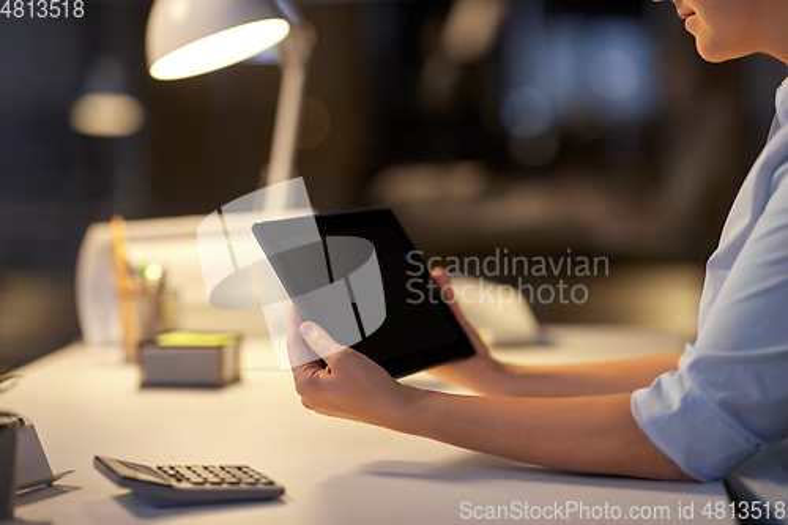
Question: Figure out whether the calculator seen at 189,483 or the small box seen at 191,360 is nearer the camera.
Answer: The calculator.

Question: Between the small box seen at 191,360 and the calculator seen at 189,483, who has larger size in reality?
Answer: The calculator.

Question: I'd like the real length of the tablet computer seen at 399,279, please.
Answer: ~0.228 m.

Question: How long do you think the green sticky note seen at 194,339 is?
Answer: ~0.093 m.

Question: Of the tablet computer seen at 399,279 and the green sticky note seen at 194,339, which has the smaller depth?
Answer: The tablet computer.

